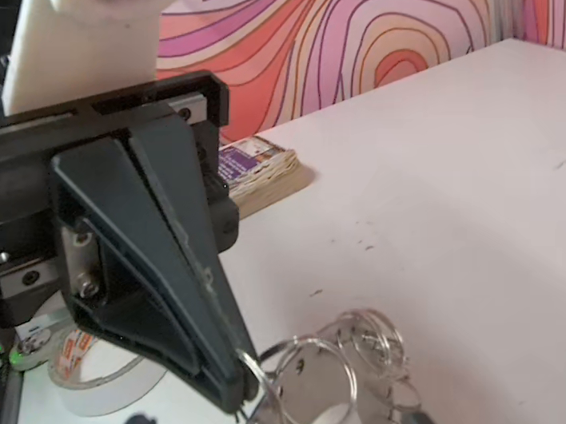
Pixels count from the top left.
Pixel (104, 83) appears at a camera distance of 7.2 inches.
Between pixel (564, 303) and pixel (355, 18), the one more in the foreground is pixel (564, 303).
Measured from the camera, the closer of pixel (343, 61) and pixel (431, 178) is pixel (431, 178).
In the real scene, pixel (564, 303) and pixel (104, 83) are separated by 13.3 inches, point to point.
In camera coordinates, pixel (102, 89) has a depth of 7.2 inches.
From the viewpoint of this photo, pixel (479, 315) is 15.2 inches away.
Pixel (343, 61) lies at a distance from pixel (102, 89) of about 24.7 inches.
